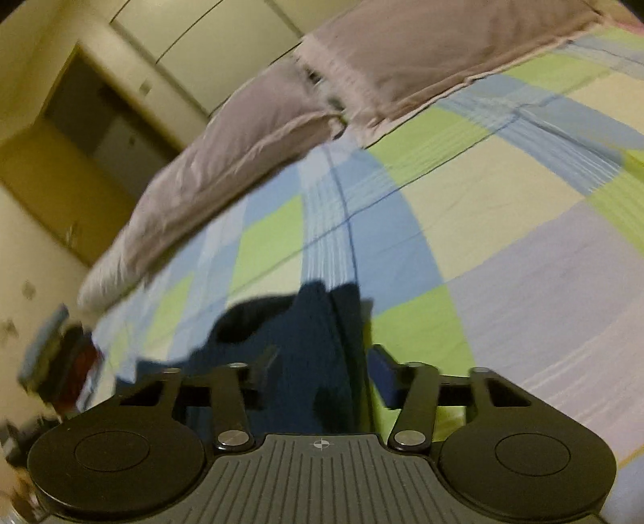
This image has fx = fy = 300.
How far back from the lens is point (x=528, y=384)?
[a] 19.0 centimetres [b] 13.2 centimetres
[b] 13.2 centimetres
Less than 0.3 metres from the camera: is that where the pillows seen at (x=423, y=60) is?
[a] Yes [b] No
[b] No
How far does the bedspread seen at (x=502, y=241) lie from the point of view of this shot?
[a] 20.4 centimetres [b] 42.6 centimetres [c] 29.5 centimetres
[a] 20.4 centimetres
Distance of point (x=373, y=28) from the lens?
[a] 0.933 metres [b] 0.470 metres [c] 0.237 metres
[b] 0.470 metres
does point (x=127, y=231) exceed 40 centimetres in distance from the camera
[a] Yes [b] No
[a] Yes
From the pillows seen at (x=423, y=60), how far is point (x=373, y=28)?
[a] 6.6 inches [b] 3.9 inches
[a] 6.6 inches
